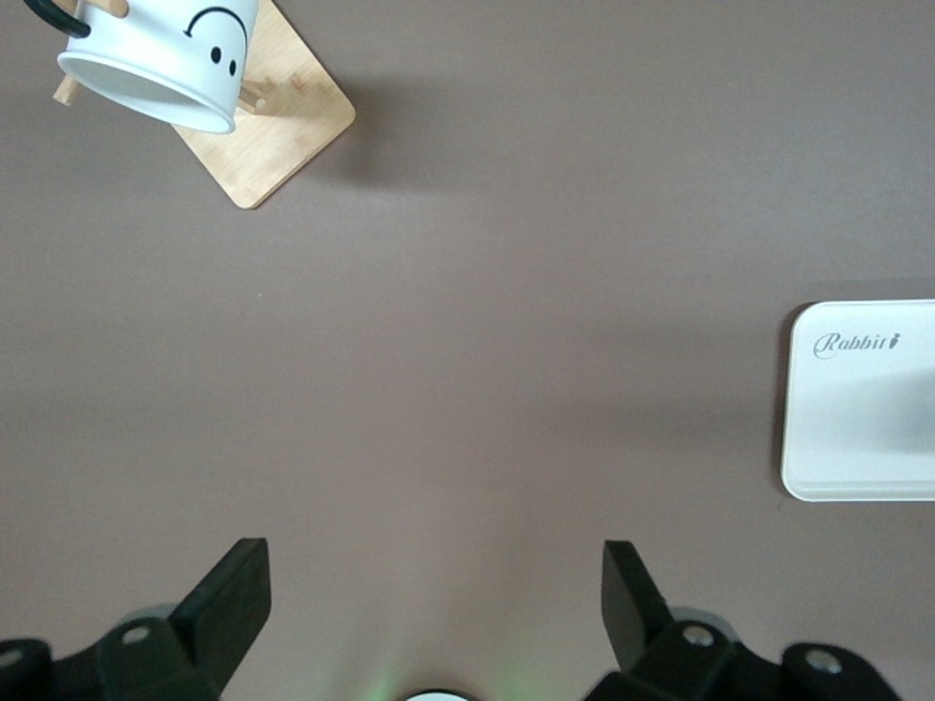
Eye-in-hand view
Question: How far am I from the cup, measured at the fingertips? (Unit: meters) No need to be exact. Tell me briefly.
Answer: 0.31m, roughly.

